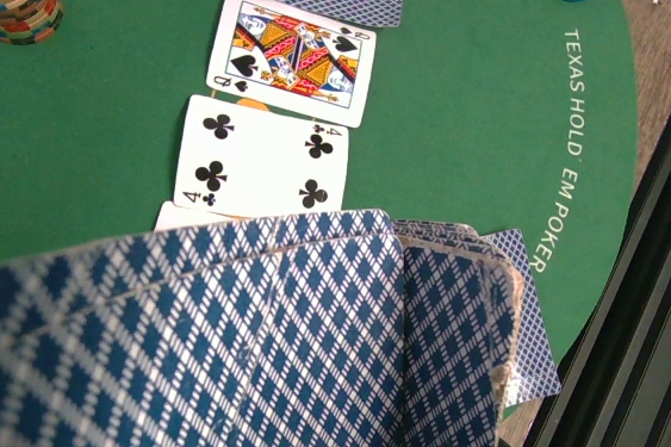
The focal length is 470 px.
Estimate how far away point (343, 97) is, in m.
0.26
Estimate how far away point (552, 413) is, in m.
0.28
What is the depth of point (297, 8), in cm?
25.9
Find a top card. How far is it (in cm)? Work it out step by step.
Location: (280, 55)
Edge pixels: (217, 34), (369, 77)
Span in pixels = √((369 - 217)² + (77 - 34)²) = 158 px
True span ≈ 8.5 cm
Distance = focal length · true span / span in pixels = 470 · 8.5 / 158 = 25.3 cm
